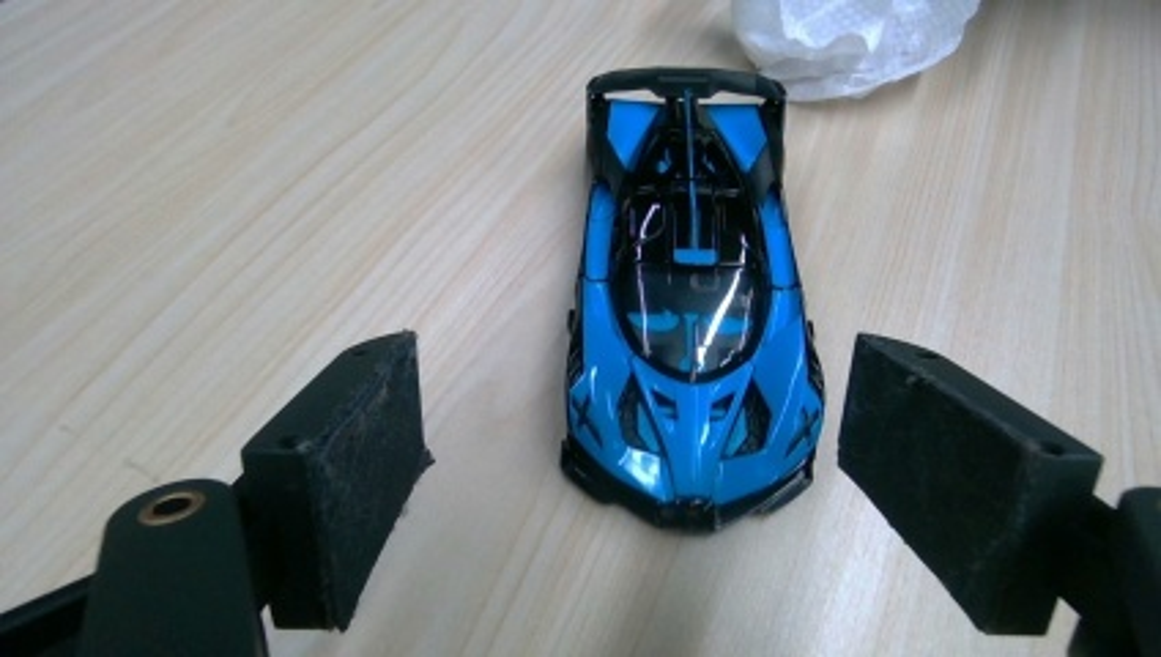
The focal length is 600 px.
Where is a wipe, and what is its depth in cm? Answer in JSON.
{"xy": [833, 47], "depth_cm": 23.1}
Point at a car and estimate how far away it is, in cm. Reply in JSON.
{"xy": [694, 392], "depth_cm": 15.3}
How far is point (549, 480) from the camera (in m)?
0.163
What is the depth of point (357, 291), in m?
0.200
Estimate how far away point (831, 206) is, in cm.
21.7
